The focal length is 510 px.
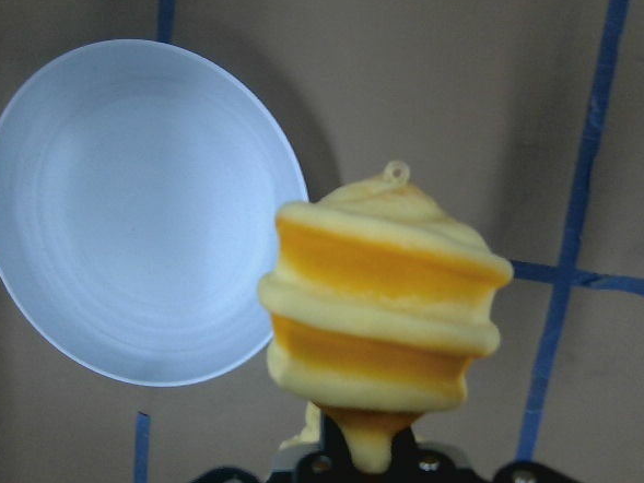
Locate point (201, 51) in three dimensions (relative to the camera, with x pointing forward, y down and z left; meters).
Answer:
(0.295, -0.110, 0.070)

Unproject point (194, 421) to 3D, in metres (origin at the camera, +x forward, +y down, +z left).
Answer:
(0.343, 0.121, 0.086)

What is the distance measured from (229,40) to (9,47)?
141 millimetres

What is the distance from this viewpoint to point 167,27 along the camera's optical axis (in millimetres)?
295

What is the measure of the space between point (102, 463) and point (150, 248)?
166mm

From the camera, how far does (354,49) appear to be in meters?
0.281

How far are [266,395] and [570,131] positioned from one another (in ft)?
0.787

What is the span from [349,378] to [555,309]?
0.214 meters

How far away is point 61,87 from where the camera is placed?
289 millimetres

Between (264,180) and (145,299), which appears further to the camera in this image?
(145,299)

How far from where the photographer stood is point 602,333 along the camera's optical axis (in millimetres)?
292

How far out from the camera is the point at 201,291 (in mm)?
321

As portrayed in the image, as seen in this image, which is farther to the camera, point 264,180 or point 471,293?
point 264,180

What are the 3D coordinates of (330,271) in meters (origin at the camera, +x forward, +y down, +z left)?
(0.121, 0.007, -0.002)

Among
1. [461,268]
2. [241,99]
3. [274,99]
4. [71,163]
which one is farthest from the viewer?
[71,163]

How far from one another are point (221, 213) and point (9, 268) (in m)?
0.135

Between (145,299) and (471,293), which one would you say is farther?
(145,299)

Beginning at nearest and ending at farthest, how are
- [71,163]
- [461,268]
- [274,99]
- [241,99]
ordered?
[461,268] → [241,99] → [274,99] → [71,163]

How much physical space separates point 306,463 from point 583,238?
0.759 ft

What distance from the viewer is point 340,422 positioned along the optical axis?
12.8 centimetres

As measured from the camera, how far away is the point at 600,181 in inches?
10.87

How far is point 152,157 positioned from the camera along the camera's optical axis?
1.009ft

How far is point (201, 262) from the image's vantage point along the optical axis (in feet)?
1.040
